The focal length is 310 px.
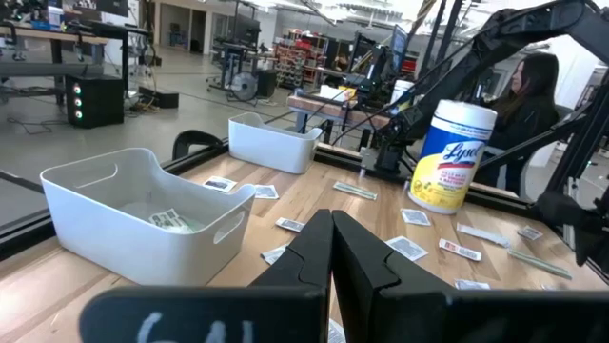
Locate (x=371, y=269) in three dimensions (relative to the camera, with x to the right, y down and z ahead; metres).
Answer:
(0.014, 0.020, 0.066)

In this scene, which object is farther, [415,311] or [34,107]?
[34,107]

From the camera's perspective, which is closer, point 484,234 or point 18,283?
point 18,283

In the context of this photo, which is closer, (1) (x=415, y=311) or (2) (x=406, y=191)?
(1) (x=415, y=311)

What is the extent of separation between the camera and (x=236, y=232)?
34.8 cm

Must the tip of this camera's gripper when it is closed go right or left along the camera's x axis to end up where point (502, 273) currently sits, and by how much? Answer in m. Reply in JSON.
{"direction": "right", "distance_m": 0.281}

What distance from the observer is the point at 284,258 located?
71 millimetres

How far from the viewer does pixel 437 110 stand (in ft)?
1.962

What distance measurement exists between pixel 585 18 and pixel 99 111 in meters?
3.559

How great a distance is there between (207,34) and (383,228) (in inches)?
203.25

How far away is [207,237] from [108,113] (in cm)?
345.0

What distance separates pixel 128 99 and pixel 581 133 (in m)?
4.025

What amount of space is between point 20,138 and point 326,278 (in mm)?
3386

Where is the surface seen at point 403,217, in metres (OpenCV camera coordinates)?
(0.179, 0.077, 0.568)

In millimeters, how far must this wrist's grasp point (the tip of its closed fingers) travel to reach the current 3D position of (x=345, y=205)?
466

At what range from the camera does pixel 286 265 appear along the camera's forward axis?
67mm

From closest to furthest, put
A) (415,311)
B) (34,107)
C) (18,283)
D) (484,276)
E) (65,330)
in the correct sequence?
(415,311) < (65,330) < (18,283) < (484,276) < (34,107)

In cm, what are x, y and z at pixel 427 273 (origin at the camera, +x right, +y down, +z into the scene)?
(2.5, 2.1, 6.4)

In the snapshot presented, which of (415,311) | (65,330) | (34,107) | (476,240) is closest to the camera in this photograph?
(415,311)

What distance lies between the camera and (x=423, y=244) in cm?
48.8

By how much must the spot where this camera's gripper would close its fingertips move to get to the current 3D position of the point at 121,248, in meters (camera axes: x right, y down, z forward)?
(-0.186, 0.049, 0.180)

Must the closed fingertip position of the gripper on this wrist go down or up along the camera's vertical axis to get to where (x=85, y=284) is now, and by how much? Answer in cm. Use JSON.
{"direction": "down", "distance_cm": 8.6}

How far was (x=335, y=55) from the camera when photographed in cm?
410.7

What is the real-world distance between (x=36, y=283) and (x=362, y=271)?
13.89 inches

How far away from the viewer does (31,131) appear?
2.650 metres

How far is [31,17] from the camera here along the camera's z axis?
2180mm

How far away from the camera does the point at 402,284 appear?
0.059 metres
